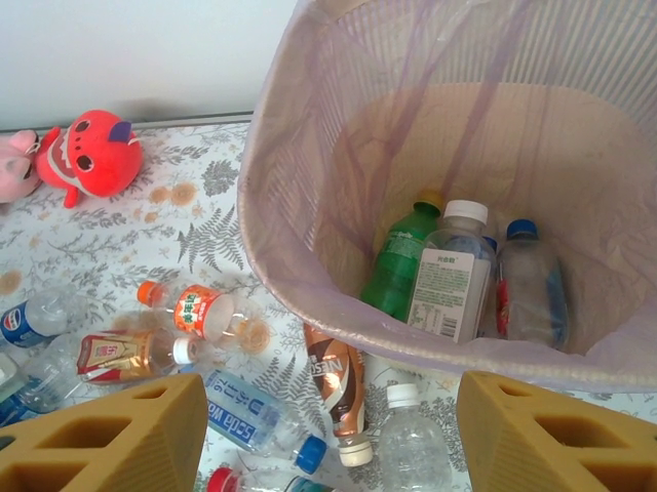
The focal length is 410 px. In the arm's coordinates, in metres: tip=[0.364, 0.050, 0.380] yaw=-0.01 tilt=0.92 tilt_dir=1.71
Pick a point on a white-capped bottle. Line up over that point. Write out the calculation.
White-capped bottle: pixel (414, 455)
Going straight down, the gripper lands at: (403, 428)
Error right in the image ≈ 0.008 m
Error up in the image ≈ -0.025 m
Image right, in the arm's axes = (cos(yaw), sin(yaw)) = (cos(-0.01), sin(-0.01)) = (1.000, -0.010)
Image up, in the arm's axes = (-sin(yaw), cos(yaw)) = (0.010, 1.000)
Move = error right × image right + error up × image up = 0.008 × (1.000, -0.010) + (-0.025) × (0.010, 1.000) = (0.008, -0.025) m
New position = tip + move = (0.364, 0.050) + (0.008, -0.025) = (0.372, 0.025) m
Length of the move = √(0.008² + (-0.025)²) = 0.026 m
Lined up before the move (within 0.02 m)? 0.026 ≥ 0.02, so no
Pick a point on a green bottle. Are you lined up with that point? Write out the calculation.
Green bottle: pixel (388, 289)
Going straight down, the gripper lands at: (403, 428)
Error right in the image ≈ -0.001 m
Error up in the image ≈ 0.131 m
Image right, in the arm's axes = (cos(yaw), sin(yaw)) = (cos(-0.01), sin(-0.01)) = (1.000, -0.010)
Image up, in the arm's axes = (-sin(yaw), cos(yaw)) = (0.010, 1.000)
Move = error right × image right + error up × image up = -0.001 × (1.000, -0.010) + 0.131 × (0.010, 1.000) = (0.000, 0.131) m
New position = tip + move = (0.364, 0.050) + (0.000, 0.131) = (0.364, 0.181) m
Length of the move = √(0.000² + 0.131²) = 0.131 m
Lined up (within 0.02 m)? 0.131 ≥ 0.02, so no
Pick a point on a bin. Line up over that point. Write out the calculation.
Bin: pixel (514, 107)
Going straight down, the gripper lands at: (403, 428)
Error right in the image ≈ 0.121 m
Error up in the image ≈ 0.239 m
Image right, in the arm's axes = (cos(yaw), sin(yaw)) = (cos(-0.01), sin(-0.01)) = (1.000, -0.010)
Image up, in the arm's axes = (-sin(yaw), cos(yaw)) = (0.010, 1.000)
Move = error right × image right + error up × image up = 0.121 × (1.000, -0.010) + 0.239 × (0.010, 1.000) = (0.123, 0.238) m
New position = tip + move = (0.364, 0.050) + (0.123, 0.238) = (0.487, 0.288) m
Length of the move = √(0.123² + 0.238²) = 0.268 m
Lined up before the move (within 0.02 m)? 0.268 ≥ 0.02, so no
